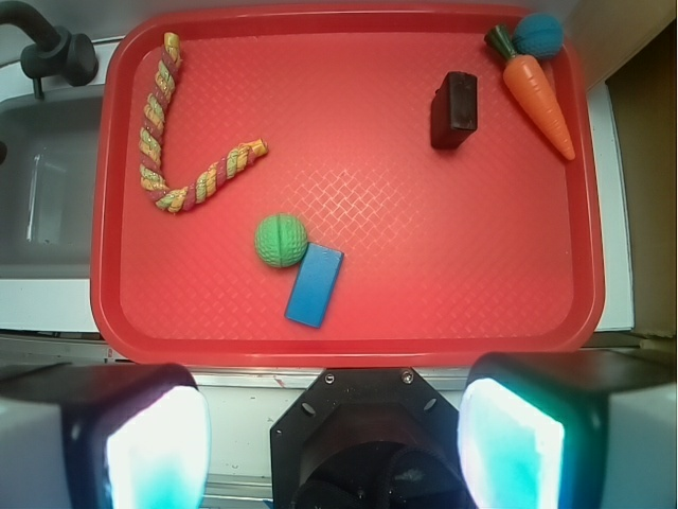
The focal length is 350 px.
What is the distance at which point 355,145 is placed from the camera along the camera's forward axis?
30.2cm

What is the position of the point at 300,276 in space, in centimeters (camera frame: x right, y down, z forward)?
(-1.7, 1.3, 28.2)

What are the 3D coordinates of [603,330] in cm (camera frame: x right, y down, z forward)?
(24.2, 6.1, 28.3)

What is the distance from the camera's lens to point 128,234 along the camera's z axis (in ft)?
1.005

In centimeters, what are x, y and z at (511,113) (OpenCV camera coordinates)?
(16.6, -12.8, 29.7)

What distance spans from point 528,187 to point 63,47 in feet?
1.408

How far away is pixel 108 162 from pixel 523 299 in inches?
14.81

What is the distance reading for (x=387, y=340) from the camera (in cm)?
28.7

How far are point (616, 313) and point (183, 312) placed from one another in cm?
37.3

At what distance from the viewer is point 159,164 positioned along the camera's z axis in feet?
1.007

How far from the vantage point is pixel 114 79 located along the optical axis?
0.999ft

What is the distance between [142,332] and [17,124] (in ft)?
0.849

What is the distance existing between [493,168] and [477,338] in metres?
0.146

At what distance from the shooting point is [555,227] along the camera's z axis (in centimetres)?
28.9

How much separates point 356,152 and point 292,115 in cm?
6.6

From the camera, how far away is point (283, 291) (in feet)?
0.969

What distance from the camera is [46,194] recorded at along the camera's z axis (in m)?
0.323

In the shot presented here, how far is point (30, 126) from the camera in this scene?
32.8 cm
